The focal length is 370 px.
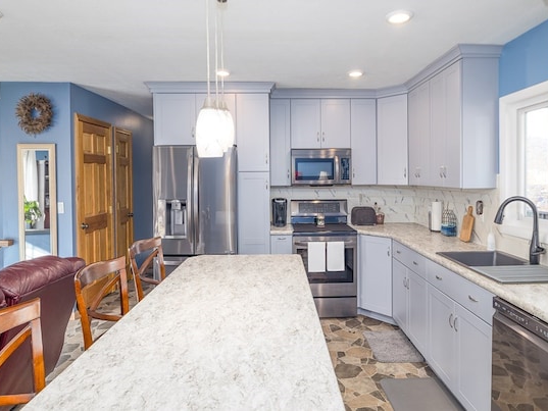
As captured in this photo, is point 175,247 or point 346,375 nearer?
point 346,375

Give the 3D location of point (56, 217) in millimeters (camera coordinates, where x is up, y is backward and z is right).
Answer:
(-128, -3932, -2275)

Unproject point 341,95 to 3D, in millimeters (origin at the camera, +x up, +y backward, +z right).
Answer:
(1236, -4161, 757)

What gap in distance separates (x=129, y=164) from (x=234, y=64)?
9.84 ft

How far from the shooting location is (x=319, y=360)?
1078mm

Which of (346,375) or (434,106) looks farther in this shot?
(434,106)

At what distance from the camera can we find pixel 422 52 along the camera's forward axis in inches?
116

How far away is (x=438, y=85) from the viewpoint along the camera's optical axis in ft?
10.6

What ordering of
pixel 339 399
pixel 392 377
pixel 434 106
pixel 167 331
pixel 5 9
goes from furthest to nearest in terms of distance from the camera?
pixel 434 106, pixel 392 377, pixel 5 9, pixel 167 331, pixel 339 399

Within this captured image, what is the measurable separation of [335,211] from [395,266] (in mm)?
1112

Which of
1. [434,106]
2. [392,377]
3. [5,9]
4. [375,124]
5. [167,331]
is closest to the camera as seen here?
[167,331]

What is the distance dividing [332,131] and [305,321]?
10.3ft

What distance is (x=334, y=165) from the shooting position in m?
4.12

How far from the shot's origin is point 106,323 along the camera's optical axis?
12.4 feet

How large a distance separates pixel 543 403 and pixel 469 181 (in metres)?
1.70

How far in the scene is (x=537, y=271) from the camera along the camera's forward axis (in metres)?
2.14

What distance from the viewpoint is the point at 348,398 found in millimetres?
2457

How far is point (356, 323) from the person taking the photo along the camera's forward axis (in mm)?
3761

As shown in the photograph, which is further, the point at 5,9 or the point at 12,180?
the point at 12,180

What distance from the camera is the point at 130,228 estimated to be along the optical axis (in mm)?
5608

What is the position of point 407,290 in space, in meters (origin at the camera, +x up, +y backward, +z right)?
(-0.74, -3.24, 1.17)

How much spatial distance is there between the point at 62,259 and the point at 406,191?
366 centimetres

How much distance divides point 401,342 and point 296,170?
79.3 inches
